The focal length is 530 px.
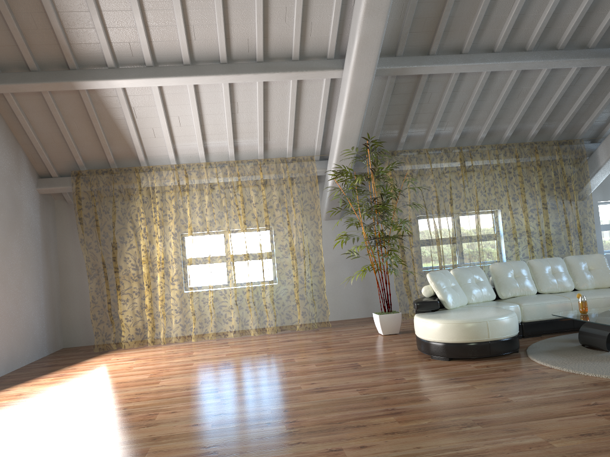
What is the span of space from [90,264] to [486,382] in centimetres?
1479

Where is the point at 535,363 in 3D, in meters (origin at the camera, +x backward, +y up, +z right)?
(-4.41, -1.13, 1.93)

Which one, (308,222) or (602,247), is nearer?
(602,247)

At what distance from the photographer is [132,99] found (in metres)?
6.64

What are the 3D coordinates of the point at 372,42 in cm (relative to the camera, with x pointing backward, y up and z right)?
(-560, 197, 71)

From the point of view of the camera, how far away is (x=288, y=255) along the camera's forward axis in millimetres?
14271

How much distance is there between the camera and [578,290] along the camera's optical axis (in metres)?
6.18

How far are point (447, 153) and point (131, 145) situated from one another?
8.11 meters

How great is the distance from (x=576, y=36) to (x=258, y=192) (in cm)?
958

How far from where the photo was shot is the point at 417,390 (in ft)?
12.7

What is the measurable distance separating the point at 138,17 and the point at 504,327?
15.7 ft

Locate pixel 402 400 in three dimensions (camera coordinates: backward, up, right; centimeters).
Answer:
(-364, -119, 67)

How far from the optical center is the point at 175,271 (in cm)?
1527

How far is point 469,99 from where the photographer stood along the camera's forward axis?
7445 mm

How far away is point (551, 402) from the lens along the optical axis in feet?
10.9

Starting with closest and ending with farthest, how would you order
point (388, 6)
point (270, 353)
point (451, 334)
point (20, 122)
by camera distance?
point (451, 334) → point (388, 6) → point (270, 353) → point (20, 122)

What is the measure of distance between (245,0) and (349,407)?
4287mm

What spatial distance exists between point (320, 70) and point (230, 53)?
3.51 ft

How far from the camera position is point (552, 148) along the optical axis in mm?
13071

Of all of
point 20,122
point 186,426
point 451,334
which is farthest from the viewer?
point 20,122

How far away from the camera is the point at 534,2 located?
614cm

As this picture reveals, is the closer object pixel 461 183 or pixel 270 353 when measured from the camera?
pixel 270 353

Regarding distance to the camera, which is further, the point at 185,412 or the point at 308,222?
the point at 308,222
